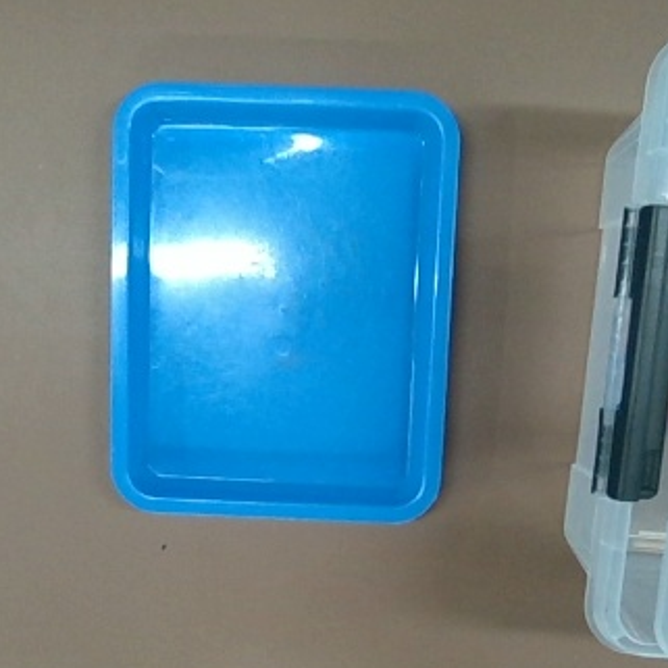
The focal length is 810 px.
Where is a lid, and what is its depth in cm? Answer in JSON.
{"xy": [286, 215], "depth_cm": 64.2}
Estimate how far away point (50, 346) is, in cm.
66.1
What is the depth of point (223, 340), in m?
0.66
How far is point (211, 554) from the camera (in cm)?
68.5
